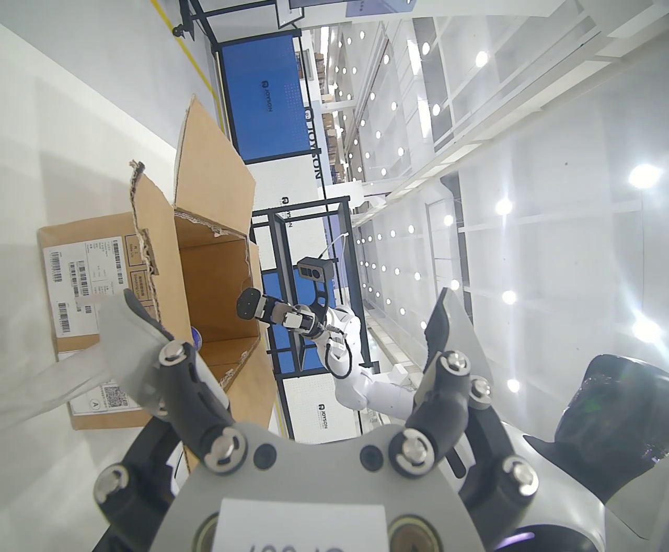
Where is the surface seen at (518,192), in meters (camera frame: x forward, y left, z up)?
(4.043, -3.344, 1.487)

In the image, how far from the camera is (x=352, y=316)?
563mm

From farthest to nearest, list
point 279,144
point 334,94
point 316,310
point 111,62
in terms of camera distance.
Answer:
point 334,94 → point 279,144 → point 111,62 → point 316,310

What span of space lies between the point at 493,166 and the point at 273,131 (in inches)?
152.95

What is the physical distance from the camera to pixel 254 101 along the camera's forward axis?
9.945 ft

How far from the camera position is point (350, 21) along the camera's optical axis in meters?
2.908

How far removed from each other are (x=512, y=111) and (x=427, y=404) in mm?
5289

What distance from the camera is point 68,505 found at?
230 millimetres

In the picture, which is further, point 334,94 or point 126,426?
point 334,94

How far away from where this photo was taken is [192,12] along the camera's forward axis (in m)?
2.295

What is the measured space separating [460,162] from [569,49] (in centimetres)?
223.3

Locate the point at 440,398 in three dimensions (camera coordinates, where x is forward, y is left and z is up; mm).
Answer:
(67, -33, -32)

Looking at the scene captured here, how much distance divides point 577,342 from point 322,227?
13.712 ft

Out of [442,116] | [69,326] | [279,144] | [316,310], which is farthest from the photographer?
[442,116]

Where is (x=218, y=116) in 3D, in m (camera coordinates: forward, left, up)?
(2.869, 1.196, 1.930)

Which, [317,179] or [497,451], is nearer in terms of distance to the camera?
[497,451]

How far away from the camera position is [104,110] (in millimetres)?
370

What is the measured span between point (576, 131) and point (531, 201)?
1.103 m

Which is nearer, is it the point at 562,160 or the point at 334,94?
the point at 562,160

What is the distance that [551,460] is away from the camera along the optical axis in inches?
15.85

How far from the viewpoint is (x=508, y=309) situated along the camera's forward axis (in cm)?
435.3

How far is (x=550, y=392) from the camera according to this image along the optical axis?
12.772 ft

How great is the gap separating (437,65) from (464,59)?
20.59 inches
